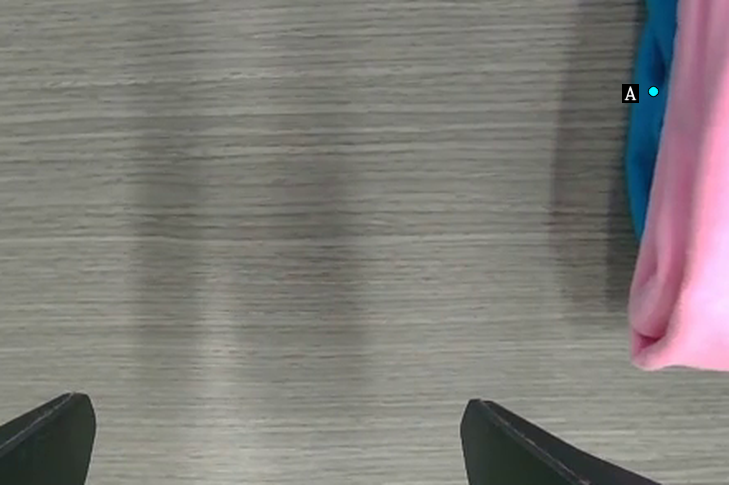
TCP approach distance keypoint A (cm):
12
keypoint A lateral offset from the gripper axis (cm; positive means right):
+13
